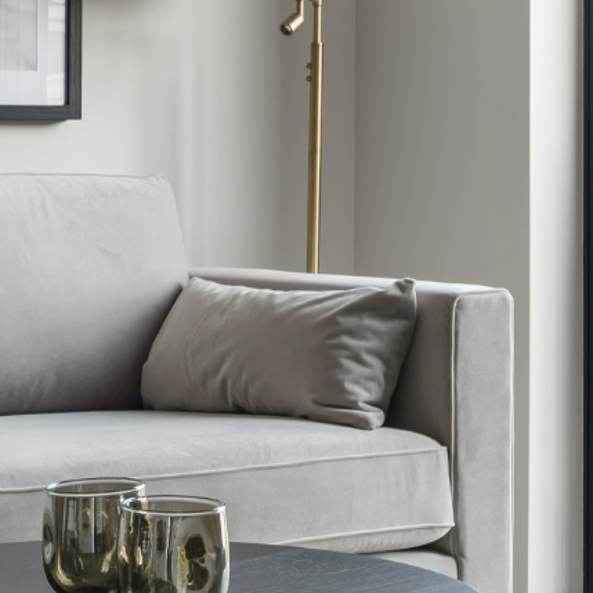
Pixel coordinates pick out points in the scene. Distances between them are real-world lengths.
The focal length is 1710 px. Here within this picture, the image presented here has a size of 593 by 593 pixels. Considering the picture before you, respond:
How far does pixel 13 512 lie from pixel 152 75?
152cm

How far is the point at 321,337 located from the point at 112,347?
506mm

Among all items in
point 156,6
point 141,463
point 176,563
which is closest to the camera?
point 176,563

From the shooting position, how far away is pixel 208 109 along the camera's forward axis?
3929 mm

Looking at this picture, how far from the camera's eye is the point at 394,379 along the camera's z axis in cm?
305

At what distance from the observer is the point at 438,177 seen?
3.84 metres

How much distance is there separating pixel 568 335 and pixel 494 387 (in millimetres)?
653

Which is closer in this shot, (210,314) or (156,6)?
(210,314)

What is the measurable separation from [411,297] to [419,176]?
2.98 ft

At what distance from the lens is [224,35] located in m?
3.93

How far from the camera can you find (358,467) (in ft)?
9.40

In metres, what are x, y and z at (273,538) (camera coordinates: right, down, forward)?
(-0.04, 0.38, 2.76)

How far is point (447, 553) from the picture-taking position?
3020mm

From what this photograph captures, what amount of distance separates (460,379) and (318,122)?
0.92 m

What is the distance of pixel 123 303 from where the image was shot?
3369 millimetres

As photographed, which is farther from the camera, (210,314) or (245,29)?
(245,29)

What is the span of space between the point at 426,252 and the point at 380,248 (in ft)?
0.60

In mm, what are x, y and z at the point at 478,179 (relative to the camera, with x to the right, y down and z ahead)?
(400, -257, 3731)

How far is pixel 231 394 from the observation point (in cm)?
311

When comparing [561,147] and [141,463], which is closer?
[141,463]

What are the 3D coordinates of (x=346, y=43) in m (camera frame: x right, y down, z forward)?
(0.12, -0.61, 4.10)

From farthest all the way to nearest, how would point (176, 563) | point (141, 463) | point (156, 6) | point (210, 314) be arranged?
1. point (156, 6)
2. point (210, 314)
3. point (141, 463)
4. point (176, 563)

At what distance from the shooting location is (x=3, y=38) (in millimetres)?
3640
